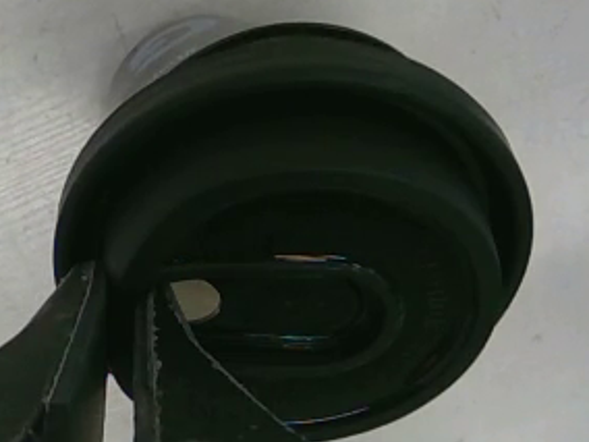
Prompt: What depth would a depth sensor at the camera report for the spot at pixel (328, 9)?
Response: I'd say 27.7 cm.

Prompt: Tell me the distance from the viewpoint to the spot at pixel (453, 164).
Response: I'd say 14.1 cm.

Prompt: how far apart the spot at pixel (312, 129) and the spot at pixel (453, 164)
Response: approx 2.6 cm

